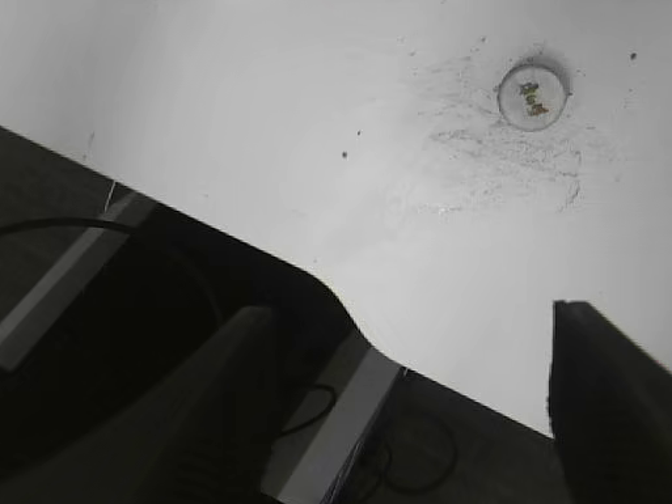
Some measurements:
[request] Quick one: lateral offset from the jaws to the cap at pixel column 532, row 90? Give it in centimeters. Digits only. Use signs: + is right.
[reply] 5.5
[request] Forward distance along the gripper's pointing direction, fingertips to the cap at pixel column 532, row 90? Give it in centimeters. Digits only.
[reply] 17.9
